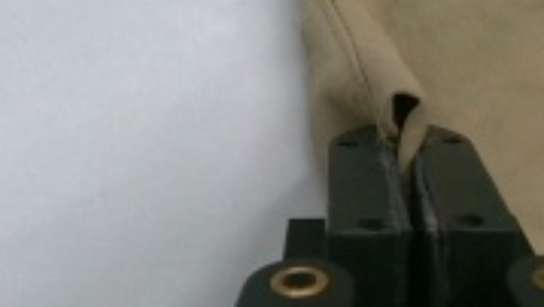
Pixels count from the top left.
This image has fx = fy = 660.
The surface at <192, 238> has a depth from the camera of eleven centimetres.
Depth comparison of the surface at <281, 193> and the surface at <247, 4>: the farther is the surface at <247, 4>.
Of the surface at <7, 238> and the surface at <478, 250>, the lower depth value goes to the surface at <478, 250>.
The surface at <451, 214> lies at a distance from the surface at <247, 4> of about seven centimetres.
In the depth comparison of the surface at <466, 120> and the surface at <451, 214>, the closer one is the surface at <451, 214>.
